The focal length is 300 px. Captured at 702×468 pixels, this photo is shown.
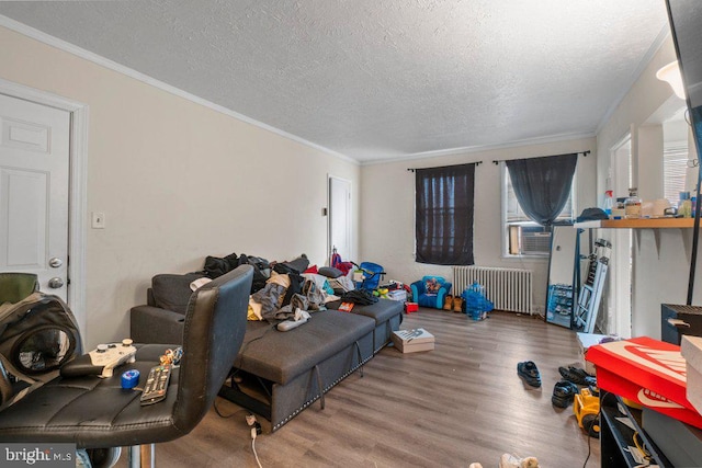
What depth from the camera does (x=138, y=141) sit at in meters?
2.51

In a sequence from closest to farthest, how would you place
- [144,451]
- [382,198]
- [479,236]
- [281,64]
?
[144,451] < [281,64] < [479,236] < [382,198]

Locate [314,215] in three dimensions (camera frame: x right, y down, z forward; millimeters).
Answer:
(-569, -289, 4594)

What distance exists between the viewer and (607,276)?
329 cm

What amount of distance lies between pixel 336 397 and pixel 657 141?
313 cm

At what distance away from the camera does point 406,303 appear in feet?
15.5

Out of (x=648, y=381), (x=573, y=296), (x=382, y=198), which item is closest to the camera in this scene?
(x=648, y=381)

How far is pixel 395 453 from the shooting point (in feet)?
5.34

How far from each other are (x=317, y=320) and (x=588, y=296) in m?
3.29

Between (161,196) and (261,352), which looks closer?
(261,352)

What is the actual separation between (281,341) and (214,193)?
185 centimetres

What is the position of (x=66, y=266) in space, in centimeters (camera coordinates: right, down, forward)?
(-204, 24, 212)

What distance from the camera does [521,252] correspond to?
14.8ft

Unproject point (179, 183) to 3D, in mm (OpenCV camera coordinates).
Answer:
(-1631, -479, 2818)

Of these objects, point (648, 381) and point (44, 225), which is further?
point (44, 225)

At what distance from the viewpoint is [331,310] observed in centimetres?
298

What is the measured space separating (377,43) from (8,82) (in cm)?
237

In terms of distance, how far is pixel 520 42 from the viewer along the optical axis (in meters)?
2.06

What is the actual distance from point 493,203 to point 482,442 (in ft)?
12.0

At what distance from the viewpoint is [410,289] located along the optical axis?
5.04m

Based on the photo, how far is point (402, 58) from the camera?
7.43 ft

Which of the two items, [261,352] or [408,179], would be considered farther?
[408,179]

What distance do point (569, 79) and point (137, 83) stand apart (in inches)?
146
